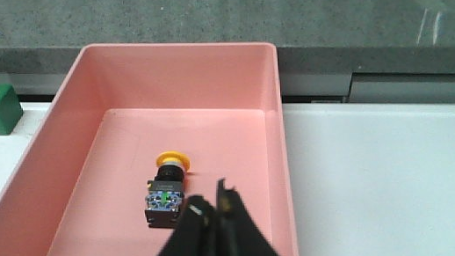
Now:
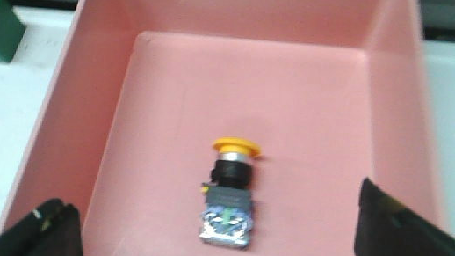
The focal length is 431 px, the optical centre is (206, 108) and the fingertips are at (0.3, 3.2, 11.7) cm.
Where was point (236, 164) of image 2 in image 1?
[172, 167]
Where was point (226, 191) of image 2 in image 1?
[164, 182]
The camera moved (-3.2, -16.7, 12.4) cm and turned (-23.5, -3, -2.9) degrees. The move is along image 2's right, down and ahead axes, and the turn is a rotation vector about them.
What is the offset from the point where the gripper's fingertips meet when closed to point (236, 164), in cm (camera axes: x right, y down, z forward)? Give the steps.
Same point in image 1: (172, 167)
Lens distortion: small
With the camera's turn undone = (172, 167) rotated by (23.5, 3, 2.9) degrees = (196, -14)
Disparity in y = -14 - 164 = -178 px
Pixels from centre = -14 - 108 = -122 px
Depth = (focal length * move down - pixels from centre * move ahead) / disparity = (431 * (-16.7) - (-122) * 12.4) / (-178) = (-7197.7 - (-1512.8)) / (-178) = -5684.9 / (-178) = 31.9 cm
Right of the camera = (x - centre x) * depth / focal length = (236 - 206) * 31.9 / 431 = 2.2 cm
Down from the camera = (y - centre y) * depth / focal length = (164 - 108) * 31.9 / 431 = 4.1 cm
From the fingertips = (right, down, depth) - fingertips = (2.2, 4.1, 31.9) - (0.3, 3.2, 11.7) = (1.9, 0.9, 20.2) cm
Would closing now pinch that exact spot? no
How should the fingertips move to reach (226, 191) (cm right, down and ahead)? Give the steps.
Same point in image 1: (164, 182)
Lens distortion: small
With the camera's turn undone = (164, 182) rotated by (23.5, 3, 2.9) degrees = (187, 1)
Disparity in y = 1 - 191 = -190 px
Pixels from centre = 1 - 108 = -107 px
Depth = (focal length * move down - pixels from centre * move ahead) / disparity = (431 * (-16.7) - (-107) * 12.4) / (-190) = (-7197.7 - (-1326.8)) / (-190) = -5870.9 / (-190) = 30.9 cm
Right of the camera = (x - centre x) * depth / focal length = (226 - 206) * 30.9 / 431 = 1.4 cm
Down from the camera = (y - centre y) * depth / focal length = (191 - 108) * 30.9 / 431 = 6.0 cm
From the fingertips = (right, down, depth) - fingertips = (1.4, 6.0, 30.9) - (0.3, 3.2, 11.7) = (1.1, 2.8, 19.2) cm
Would closing now pinch that exact spot? no
